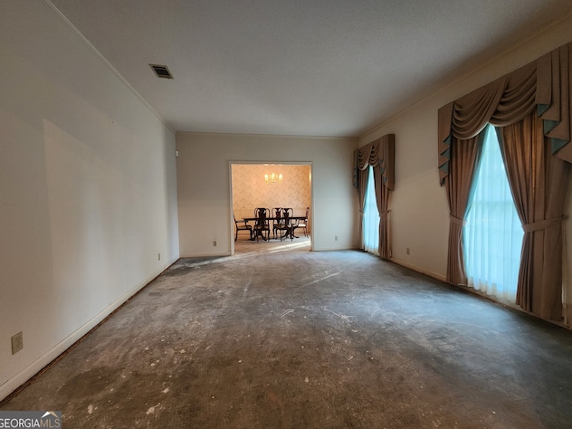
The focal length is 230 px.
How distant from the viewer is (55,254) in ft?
5.45

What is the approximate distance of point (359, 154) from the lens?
5.06 meters

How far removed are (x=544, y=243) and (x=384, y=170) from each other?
2464mm

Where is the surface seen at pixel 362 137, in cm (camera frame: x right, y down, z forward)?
(173, -175, 515)

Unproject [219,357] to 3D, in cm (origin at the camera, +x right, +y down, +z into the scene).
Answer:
(-47, 102, 161)

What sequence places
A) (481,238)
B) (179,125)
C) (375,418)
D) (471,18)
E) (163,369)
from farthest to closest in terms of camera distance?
(179,125)
(481,238)
(471,18)
(163,369)
(375,418)

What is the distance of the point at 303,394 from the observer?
4.27 feet

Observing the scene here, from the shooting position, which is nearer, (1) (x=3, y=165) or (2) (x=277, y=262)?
(1) (x=3, y=165)

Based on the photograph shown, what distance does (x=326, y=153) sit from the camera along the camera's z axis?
206 inches

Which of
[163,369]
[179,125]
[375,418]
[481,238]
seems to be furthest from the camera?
[179,125]

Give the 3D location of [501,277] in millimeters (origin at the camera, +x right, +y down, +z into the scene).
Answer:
(2270, 663, 2389)

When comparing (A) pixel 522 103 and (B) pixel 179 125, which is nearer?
(A) pixel 522 103

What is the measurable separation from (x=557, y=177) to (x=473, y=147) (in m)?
0.85

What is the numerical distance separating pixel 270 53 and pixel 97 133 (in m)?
1.84

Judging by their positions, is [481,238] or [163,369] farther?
[481,238]

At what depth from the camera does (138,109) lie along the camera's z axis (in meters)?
3.05

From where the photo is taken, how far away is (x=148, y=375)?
57.2 inches

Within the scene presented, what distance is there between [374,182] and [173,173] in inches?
158

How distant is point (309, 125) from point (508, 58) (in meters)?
2.76

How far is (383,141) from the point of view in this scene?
13.6ft

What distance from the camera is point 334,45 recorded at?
2166 millimetres

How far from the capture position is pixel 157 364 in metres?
1.56

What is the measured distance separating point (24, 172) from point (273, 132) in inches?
154
